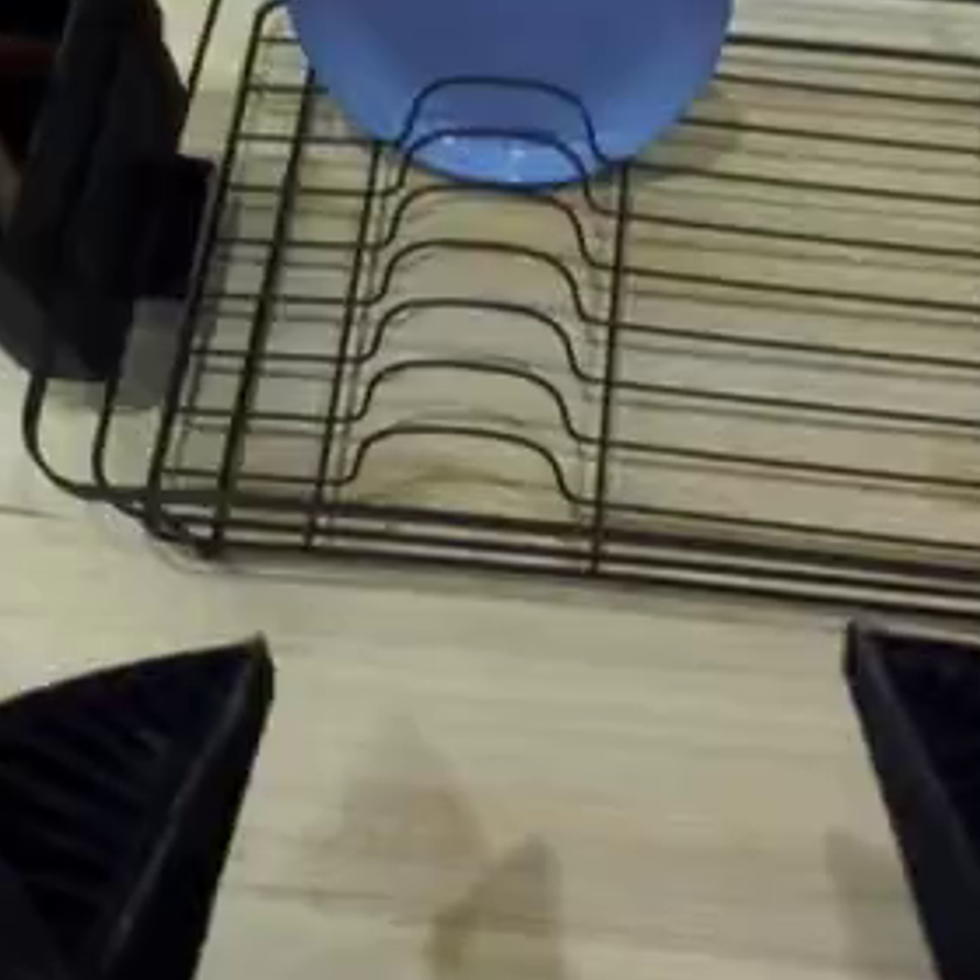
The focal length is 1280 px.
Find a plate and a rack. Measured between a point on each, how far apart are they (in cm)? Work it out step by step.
Plate: pixel (512, 47), depth ≈ 53.2 cm
Rack: pixel (778, 365), depth ≈ 54.0 cm
Offset in the image plane ≈ 17.3 cm
Depth offset = 54.0 − 53.2 = 0.8 cm
Total distance = √(offset in the image plane² + depth offset²) = √(17.3² + 0.8²) = 17.3 cm
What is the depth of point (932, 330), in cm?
54.7
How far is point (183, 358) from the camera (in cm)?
52.8
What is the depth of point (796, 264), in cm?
55.8
